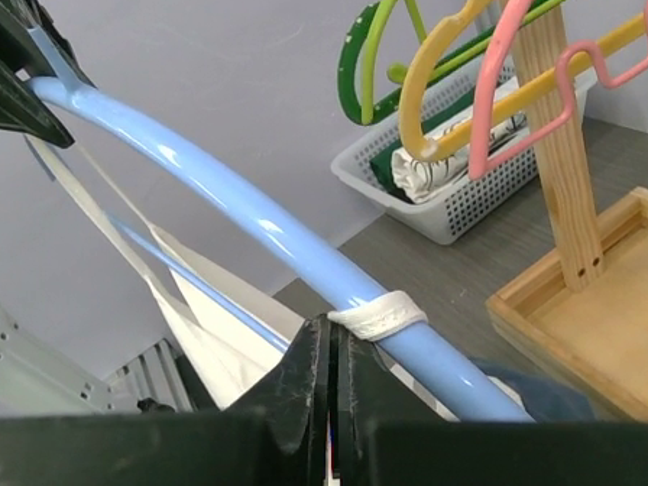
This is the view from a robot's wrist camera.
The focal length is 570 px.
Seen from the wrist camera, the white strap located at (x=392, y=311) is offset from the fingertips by 1.3 centimetres right.
